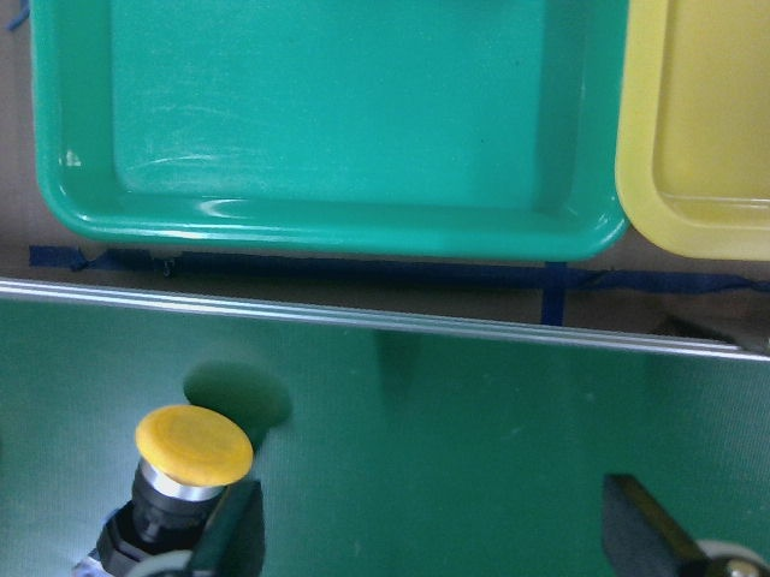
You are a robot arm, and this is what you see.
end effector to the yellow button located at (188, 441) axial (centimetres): 3.2
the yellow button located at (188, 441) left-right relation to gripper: left
